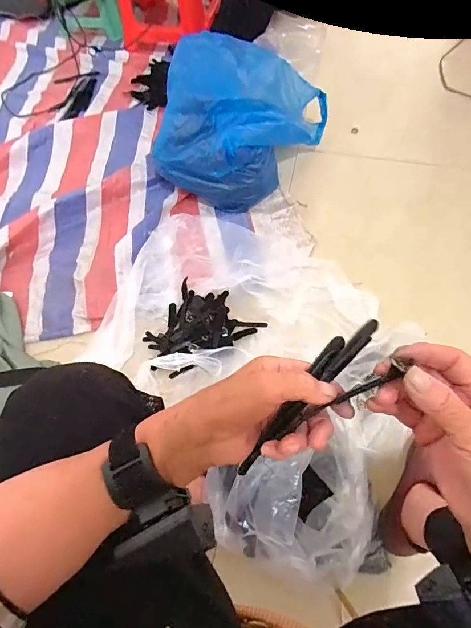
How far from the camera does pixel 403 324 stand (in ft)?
2.067

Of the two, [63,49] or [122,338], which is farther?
[63,49]

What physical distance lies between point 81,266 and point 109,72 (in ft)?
2.456

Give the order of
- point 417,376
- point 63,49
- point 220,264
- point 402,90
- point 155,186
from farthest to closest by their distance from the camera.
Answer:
point 63,49 > point 402,90 > point 155,186 > point 220,264 > point 417,376

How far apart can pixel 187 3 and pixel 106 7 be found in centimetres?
31.8

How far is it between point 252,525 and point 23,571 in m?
0.378

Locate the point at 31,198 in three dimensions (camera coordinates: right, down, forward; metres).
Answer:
(-0.572, -0.326, 1.024)

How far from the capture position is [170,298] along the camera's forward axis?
32.82 inches

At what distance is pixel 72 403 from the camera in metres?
0.346

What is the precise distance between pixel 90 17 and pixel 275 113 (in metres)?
0.992

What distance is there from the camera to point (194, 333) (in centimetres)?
79.7

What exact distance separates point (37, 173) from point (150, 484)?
1.093m

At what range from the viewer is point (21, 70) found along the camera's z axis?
1277mm

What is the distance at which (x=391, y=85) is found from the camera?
1.127m

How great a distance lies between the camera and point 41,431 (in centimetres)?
33.0

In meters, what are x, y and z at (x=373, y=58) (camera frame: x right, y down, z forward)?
(0.429, -0.797, 1.136)

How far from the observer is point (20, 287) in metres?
0.937

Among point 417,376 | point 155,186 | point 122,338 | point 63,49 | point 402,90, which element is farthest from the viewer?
point 63,49

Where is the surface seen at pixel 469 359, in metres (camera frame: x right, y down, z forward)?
(0.163, 0.032, 0.255)

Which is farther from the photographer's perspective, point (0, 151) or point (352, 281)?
point (0, 151)

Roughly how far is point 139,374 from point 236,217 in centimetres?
48.6

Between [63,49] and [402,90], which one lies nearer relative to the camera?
[402,90]

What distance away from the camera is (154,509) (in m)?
0.257
